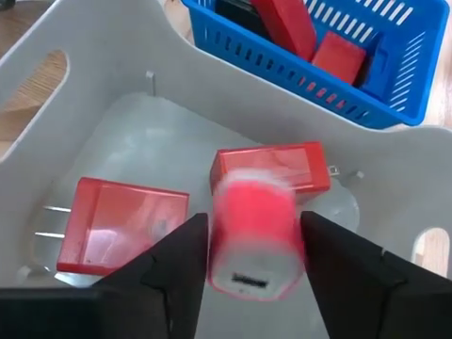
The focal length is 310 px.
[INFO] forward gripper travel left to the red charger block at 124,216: 3.7cm.
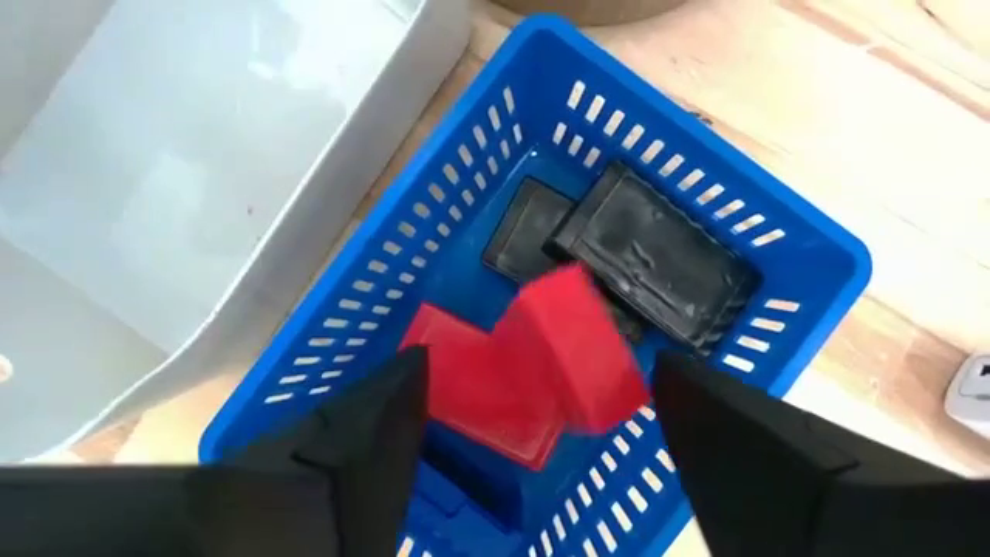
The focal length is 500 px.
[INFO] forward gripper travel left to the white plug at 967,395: 5.2cm.
